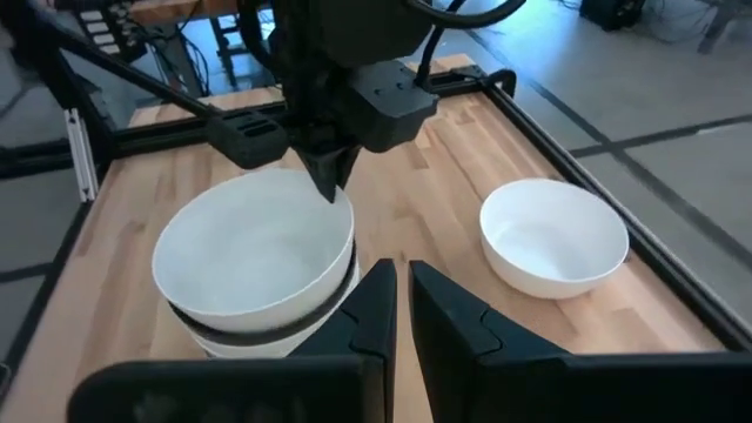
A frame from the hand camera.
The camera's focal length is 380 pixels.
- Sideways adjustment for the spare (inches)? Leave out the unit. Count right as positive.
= 8.8
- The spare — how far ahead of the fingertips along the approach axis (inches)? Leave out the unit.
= 14.0
